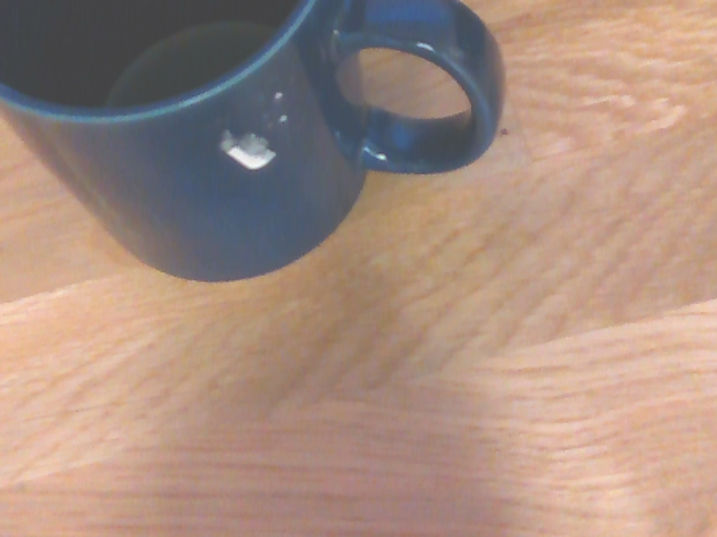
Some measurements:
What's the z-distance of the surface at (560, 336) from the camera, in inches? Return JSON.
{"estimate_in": 9.6}
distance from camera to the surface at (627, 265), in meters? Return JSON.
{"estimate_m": 0.250}
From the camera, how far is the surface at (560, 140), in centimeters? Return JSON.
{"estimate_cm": 26.2}
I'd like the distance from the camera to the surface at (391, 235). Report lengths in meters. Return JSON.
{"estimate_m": 0.257}
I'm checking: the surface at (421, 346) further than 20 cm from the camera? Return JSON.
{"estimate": true}
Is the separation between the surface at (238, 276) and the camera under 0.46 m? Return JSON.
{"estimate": true}
